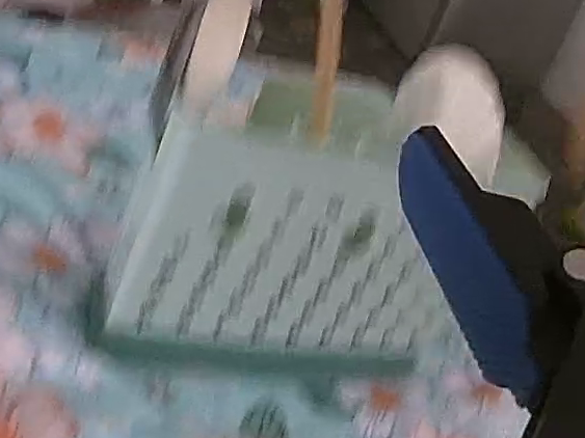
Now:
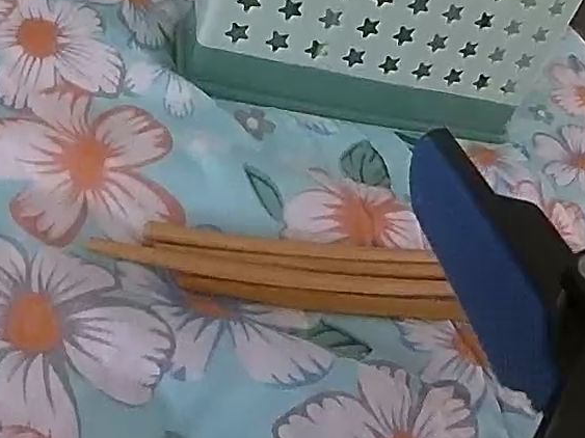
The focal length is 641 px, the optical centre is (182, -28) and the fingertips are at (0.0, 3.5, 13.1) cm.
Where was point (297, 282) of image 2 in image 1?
out of view
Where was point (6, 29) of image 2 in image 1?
out of view
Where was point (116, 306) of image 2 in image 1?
out of view
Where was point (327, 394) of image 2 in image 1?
out of view
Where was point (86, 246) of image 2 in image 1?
out of view
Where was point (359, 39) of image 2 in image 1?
[261, 322]
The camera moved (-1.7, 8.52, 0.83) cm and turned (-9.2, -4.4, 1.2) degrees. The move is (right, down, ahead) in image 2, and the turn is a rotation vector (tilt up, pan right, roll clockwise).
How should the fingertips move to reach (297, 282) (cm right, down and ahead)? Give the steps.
Same point in image 1: out of view, so can't triangulate
Depth by eye ≈ 18.8 cm
Right of the camera ≈ 3.7 cm
Down from the camera ≈ 10.1 cm
From the fingertips = (right, down, depth) - fingertips = (3.7, 10.1, 18.8) - (0.0, 3.5, 13.1) = (3.7, 6.6, 5.7) cm
Between the fingers? no
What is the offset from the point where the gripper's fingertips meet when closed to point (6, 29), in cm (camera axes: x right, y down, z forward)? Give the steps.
Same point in image 1: out of view, so can't triangulate
Depth by eye ≈ 24.5 cm
Right of the camera ≈ -6.9 cm
Down from the camera ≈ 2.2 cm
From the fingertips = (right, down, depth) - fingertips = (-6.9, 2.2, 24.5) - (0.0, 3.5, 13.1) = (-6.9, -1.3, 11.4) cm
Between the fingers? no
